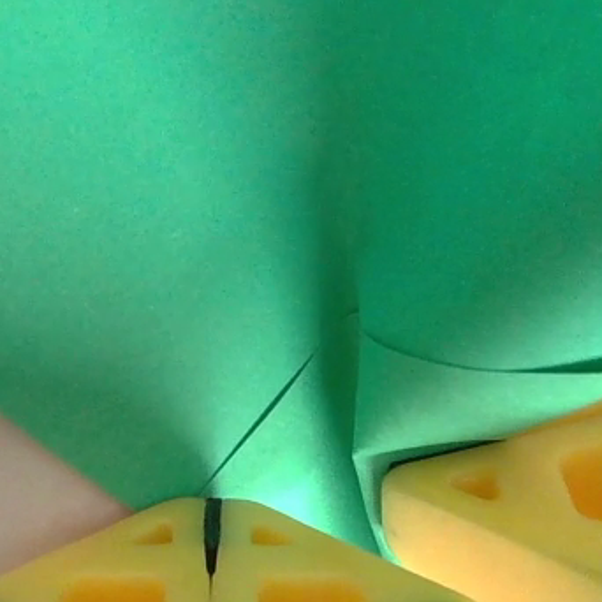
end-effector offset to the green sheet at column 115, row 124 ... 1 cm to the left; 6 cm up; 0 cm back
